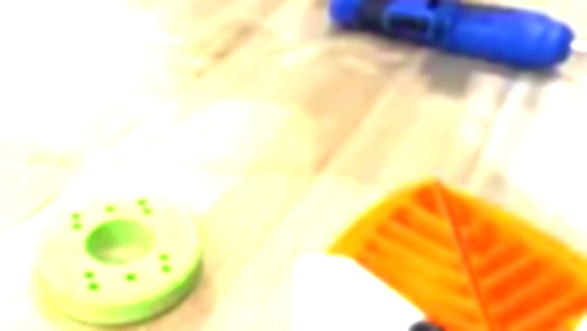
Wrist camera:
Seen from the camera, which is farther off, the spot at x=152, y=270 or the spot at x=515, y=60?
The spot at x=515, y=60.
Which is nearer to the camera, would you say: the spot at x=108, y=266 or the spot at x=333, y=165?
The spot at x=108, y=266.
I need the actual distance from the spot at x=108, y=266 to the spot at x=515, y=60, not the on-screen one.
Approx. 39.0 centimetres.
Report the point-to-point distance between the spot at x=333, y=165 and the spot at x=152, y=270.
Approx. 16.4 centimetres.
